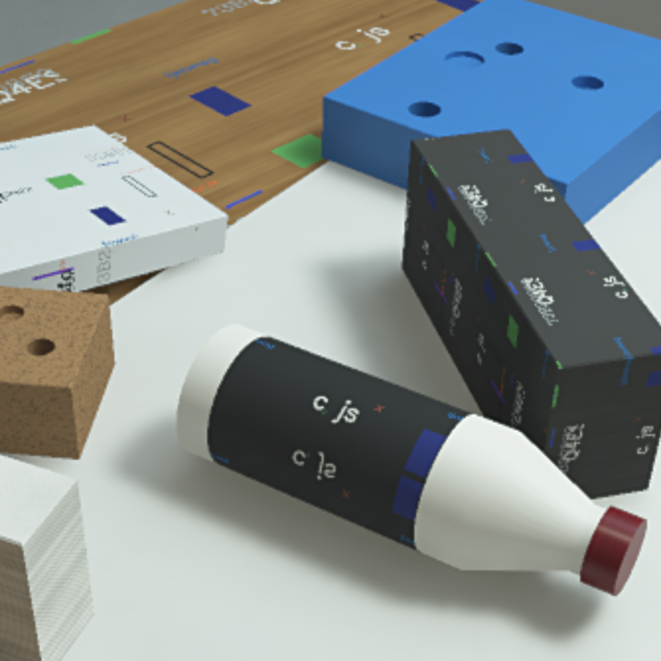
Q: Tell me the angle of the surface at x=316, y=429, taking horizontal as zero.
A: About 45°.
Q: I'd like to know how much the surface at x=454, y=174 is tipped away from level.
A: About 0°.
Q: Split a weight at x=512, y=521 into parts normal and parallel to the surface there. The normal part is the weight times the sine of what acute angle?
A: About 31°.
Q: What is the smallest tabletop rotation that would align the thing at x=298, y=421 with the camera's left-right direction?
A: About 31°.
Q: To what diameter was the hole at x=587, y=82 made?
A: About 2 centimetres.
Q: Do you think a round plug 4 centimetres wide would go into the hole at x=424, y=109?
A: No.
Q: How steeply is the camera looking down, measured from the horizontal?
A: About 36°.
